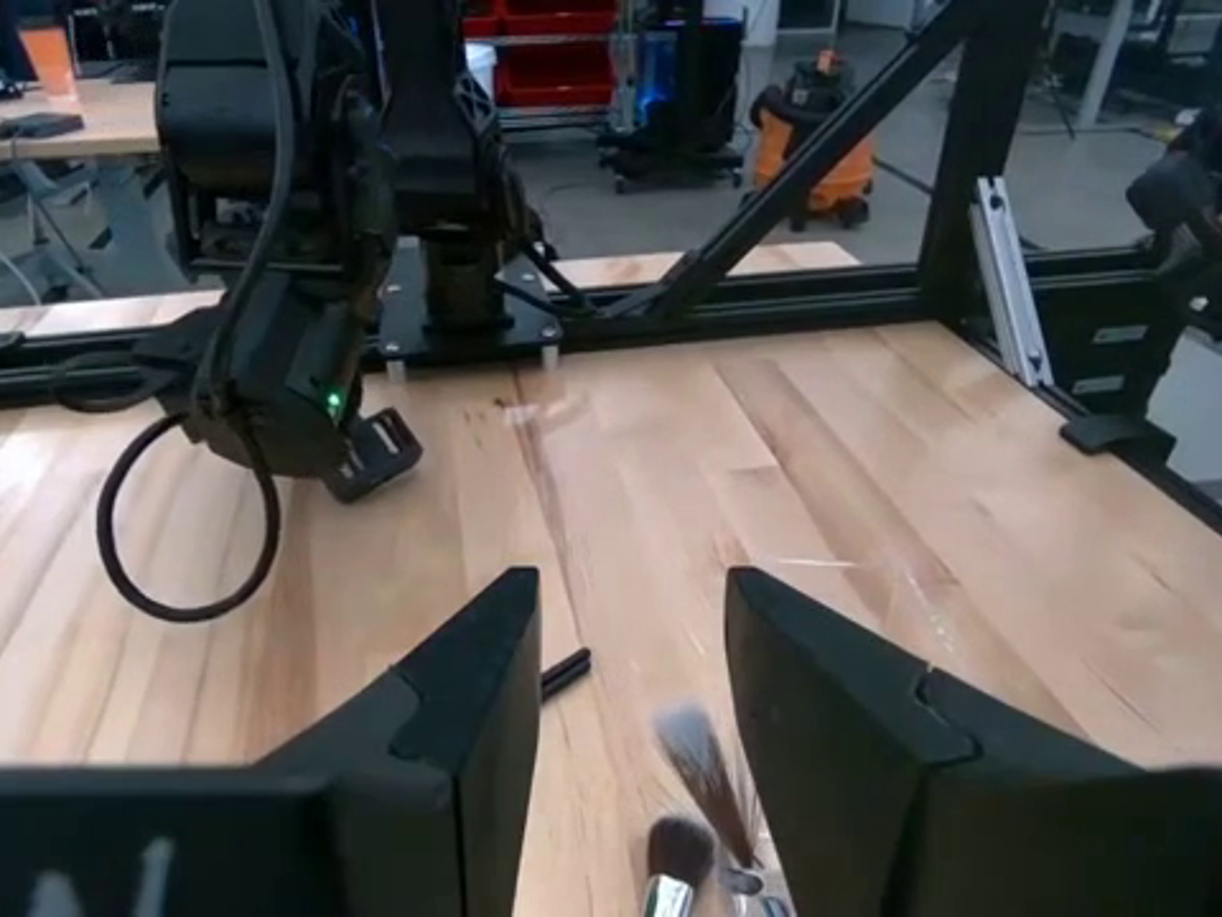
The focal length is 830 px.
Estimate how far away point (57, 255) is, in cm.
233.0
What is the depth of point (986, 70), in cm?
54.1
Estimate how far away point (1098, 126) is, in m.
4.197
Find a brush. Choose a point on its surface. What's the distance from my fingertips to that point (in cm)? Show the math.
Where the fingertips would meet: at (638, 610), depth ≈ 11.0 cm
Brush: at (675, 841), depth ≈ 27.7 cm
Forward = object depth - fingertip depth = 27.7 - 11.0 = 16.7 cm
Right of the fingertips ≈ 2.8 cm
Down from the fingertips ≈ 10.8 cm
Distance = sqrt(forward^2 + right^2 + down^2) = sqrt(16.7^2 + 2.8^2 + 10.8^2) = 20.1 cm
